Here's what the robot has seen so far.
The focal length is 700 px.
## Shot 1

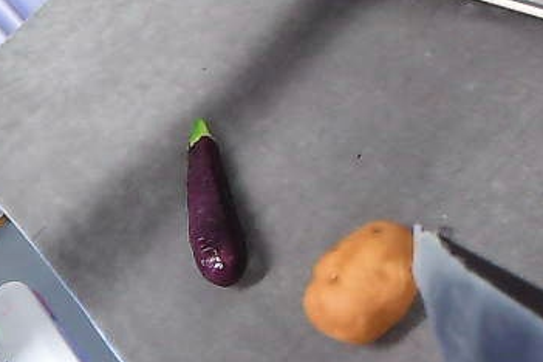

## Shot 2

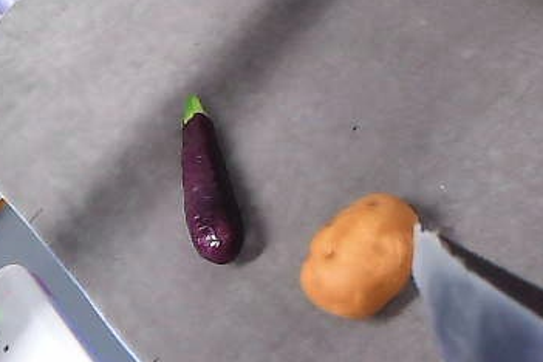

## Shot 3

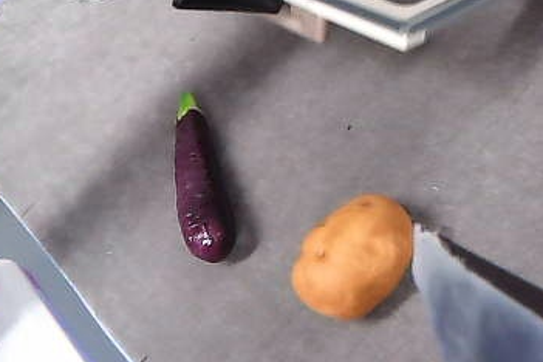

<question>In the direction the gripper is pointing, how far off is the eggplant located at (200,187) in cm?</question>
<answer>38.9 cm.</answer>
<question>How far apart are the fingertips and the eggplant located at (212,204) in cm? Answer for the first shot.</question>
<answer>The gap is 44.9 cm.</answer>
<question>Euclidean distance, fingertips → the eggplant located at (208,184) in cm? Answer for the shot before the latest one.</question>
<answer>44.1 cm in a straight line.</answer>
